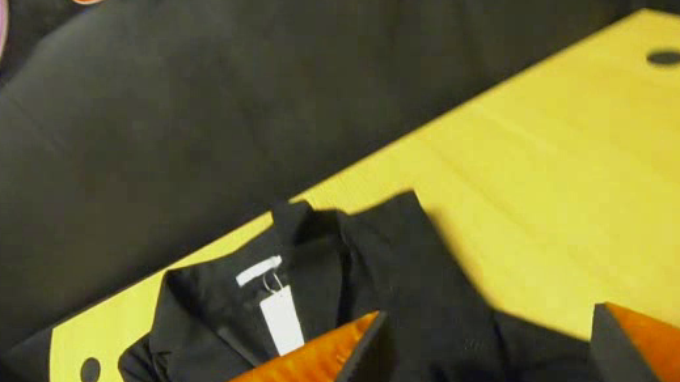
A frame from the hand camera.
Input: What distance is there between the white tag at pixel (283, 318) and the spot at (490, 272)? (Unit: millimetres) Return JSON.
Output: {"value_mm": 169}
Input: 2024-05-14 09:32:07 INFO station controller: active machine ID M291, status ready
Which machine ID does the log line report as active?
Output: The active machine ID is M291.
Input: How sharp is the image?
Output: Soft and somewhat blurry
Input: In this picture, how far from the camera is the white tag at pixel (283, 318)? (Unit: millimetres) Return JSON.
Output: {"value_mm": 322}
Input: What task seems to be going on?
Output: Handling or folding a garment
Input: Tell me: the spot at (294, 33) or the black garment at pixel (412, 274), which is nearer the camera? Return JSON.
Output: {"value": "black garment at pixel (412, 274)"}
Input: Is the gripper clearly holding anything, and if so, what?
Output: Nothing clearly held
